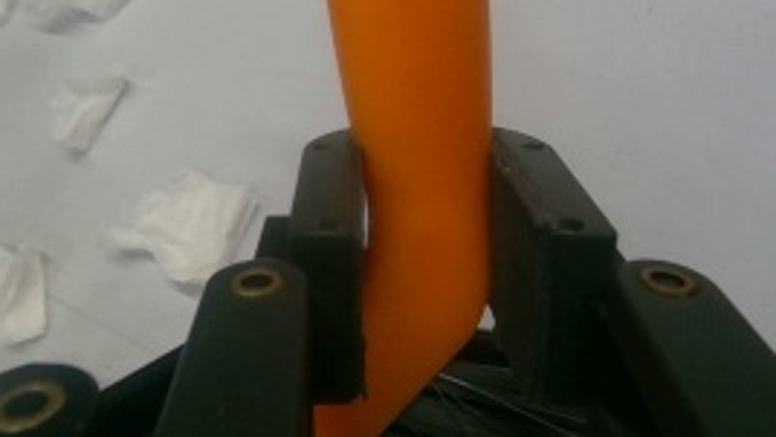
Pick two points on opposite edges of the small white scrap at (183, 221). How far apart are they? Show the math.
Real span ≈ 3.2 cm
Edge pixels: (161, 262), (208, 178)
Span in the image = sqrt((208 - 161)^2 + (262 - 178)^2) = 96 px
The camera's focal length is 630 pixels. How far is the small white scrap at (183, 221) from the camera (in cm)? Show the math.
Distance from the camera = focal length * real span / span in the image = 630 * 3.2 / 96 = 21.0 cm
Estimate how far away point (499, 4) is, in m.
0.223
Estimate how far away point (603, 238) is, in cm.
7.4
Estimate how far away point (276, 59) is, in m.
0.245
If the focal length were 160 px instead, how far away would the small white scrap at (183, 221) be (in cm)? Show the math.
Distance from the camera = focal length * real span / span in the image = 160 * 3.2 / 96 = 5.3 cm
